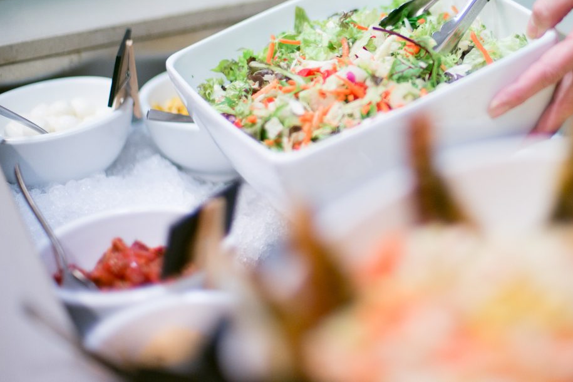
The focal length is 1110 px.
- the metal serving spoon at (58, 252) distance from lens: 85.9 centimeters
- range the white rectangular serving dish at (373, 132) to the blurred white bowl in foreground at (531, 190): 18.1 centimeters
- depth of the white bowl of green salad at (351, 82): 91.6 centimeters
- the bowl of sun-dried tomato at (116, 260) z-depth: 86.8 centimeters
